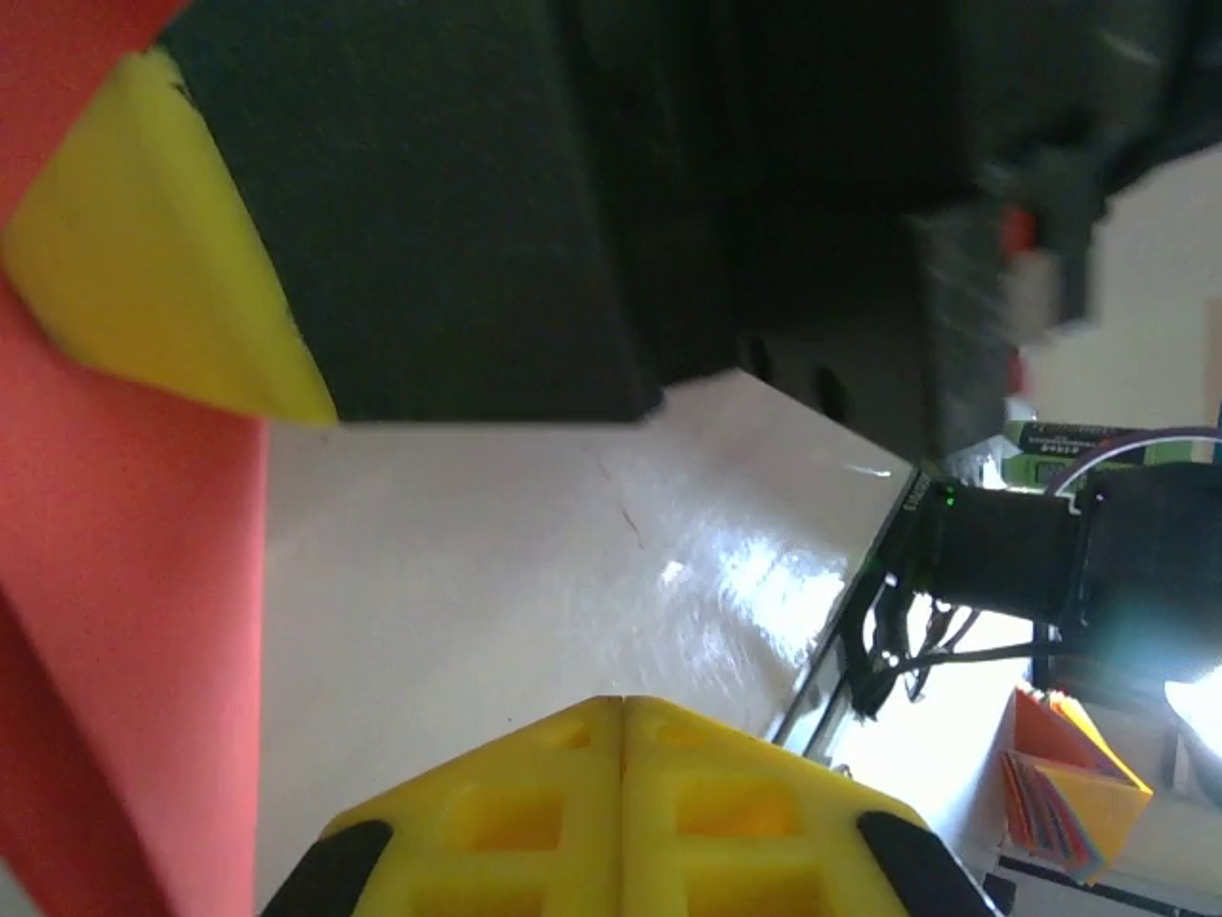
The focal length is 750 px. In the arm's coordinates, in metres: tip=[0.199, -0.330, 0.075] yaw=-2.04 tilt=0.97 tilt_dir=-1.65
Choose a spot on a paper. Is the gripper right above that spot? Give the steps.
Paper: pixel (115, 633)
Where the gripper would land: (350, 638)
Error right in the image ≈ -0.035 m
Error up in the image ≈ 0.011 m
Image right, in the arm's axes = (cos(yaw), sin(yaw)) = (cos(-2.04), sin(-2.04)) = (-0.452, -0.892)
Image up, in the arm's axes = (-sin(yaw), cos(yaw)) = (0.892, -0.452)
Move = error right × image right + error up × image up = -0.035 × (-0.452, -0.892) + 0.011 × (0.892, -0.452) = (0.026, 0.026) m
New position = tip + move = (0.199, -0.330) + (0.026, 0.026) = (0.225, -0.304) m
Length of the move = √(0.026² + 0.026²) = 0.037 m
Lined up (within 0.02 m)? 0.037 ≥ 0.02, so no
